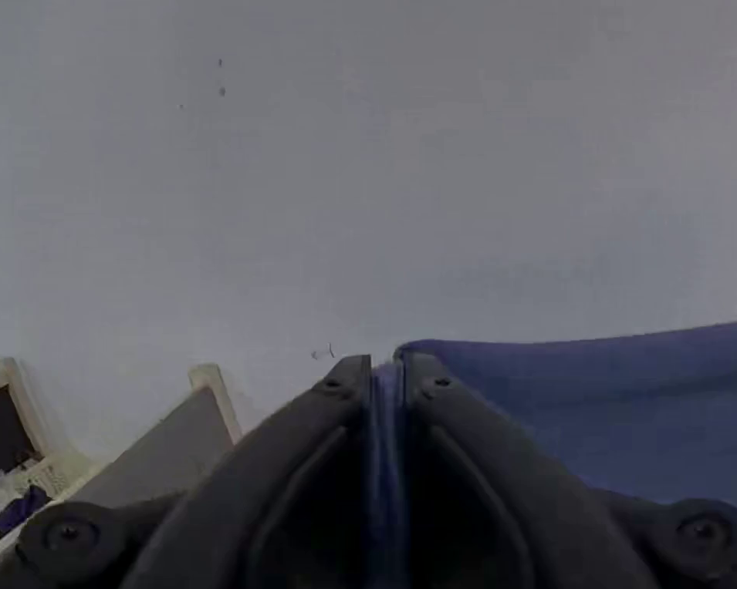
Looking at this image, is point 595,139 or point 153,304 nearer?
point 595,139

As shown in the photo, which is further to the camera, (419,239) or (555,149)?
(419,239)

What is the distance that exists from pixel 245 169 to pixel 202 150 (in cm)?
10.6

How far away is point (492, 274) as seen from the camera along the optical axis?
754mm

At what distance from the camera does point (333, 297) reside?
0.837 meters

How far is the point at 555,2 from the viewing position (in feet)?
1.888

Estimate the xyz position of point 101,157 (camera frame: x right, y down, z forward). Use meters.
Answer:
(-0.632, -0.284, 0.874)

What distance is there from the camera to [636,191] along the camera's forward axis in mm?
652

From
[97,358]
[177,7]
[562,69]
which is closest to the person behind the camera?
[562,69]

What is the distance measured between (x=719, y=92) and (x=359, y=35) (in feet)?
2.212

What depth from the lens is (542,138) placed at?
2.167ft

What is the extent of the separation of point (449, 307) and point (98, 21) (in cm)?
102.7

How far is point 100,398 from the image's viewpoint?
1110 millimetres

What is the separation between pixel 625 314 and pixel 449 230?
0.367 meters

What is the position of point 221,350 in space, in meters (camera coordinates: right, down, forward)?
(-0.320, 0.133, 0.941)

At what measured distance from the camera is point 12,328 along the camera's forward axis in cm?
117.0

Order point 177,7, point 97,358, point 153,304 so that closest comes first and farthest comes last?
point 177,7, point 153,304, point 97,358

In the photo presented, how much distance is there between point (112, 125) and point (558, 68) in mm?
943

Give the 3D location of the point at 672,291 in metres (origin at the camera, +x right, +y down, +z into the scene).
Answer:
(0.556, 0.025, 0.692)

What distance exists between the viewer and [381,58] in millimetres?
674

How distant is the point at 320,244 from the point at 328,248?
0.017m

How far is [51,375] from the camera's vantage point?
1.160 metres
